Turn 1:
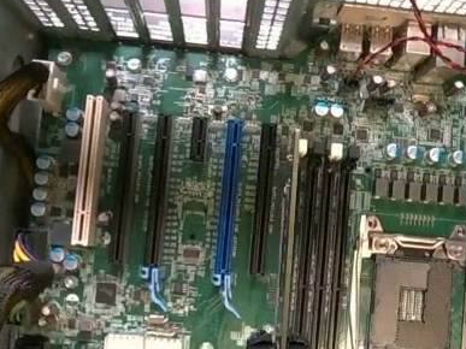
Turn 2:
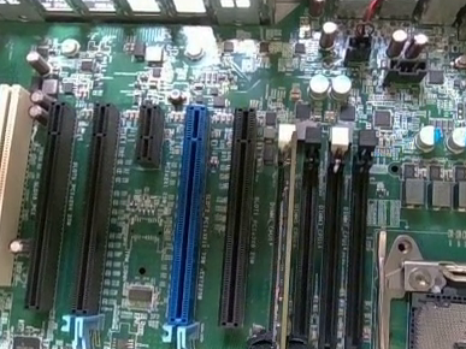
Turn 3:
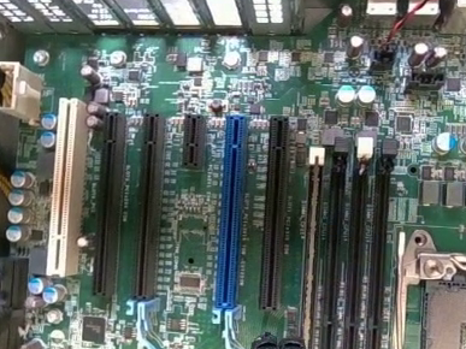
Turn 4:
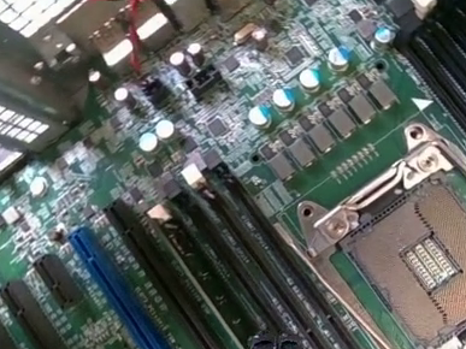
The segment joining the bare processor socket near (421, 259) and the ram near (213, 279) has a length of 0.087 m.
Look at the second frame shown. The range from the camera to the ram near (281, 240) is 0.193 m.
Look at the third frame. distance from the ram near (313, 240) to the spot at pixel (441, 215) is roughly 0.060 m
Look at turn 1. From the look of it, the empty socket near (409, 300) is 0.279 m from the camera.
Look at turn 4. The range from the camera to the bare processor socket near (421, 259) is 0.194 m.
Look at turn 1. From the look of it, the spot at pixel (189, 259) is 0.280 m from the camera.
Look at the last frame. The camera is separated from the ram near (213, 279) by 0.191 m.
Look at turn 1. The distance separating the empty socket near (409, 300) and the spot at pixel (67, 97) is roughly 0.239 m.
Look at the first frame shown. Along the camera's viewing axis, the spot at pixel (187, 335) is 0.273 m out.
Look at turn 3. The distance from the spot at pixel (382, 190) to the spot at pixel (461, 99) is 0.057 m.
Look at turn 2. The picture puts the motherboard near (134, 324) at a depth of 0.194 m.
